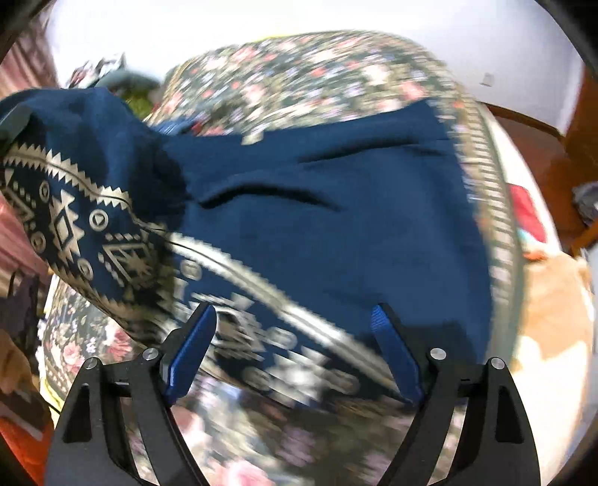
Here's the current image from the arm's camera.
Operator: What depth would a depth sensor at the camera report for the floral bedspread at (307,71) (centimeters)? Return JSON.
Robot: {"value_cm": 32.4}
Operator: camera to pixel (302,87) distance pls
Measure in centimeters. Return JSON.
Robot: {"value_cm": 31.5}
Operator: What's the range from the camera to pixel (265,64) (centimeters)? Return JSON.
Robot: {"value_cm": 38.4}
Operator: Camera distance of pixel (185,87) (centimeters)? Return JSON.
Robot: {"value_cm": 38.2}
